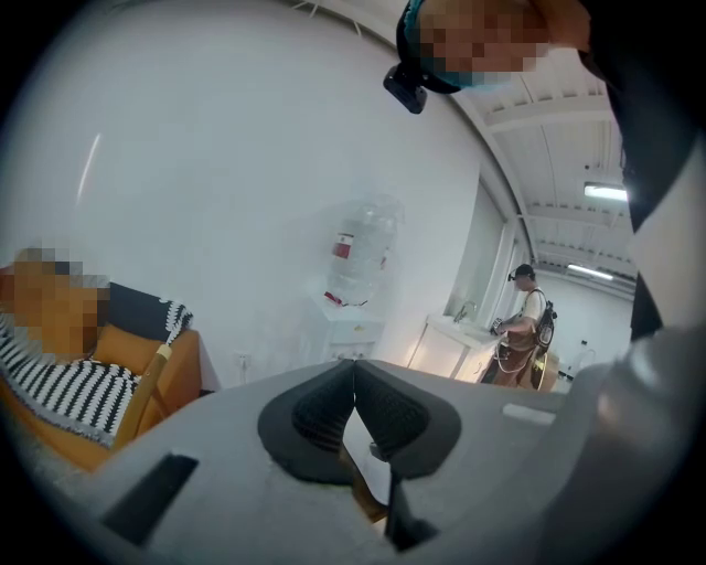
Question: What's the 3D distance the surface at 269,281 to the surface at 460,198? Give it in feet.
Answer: 5

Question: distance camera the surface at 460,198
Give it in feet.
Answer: 4

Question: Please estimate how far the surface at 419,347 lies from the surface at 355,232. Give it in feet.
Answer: 4

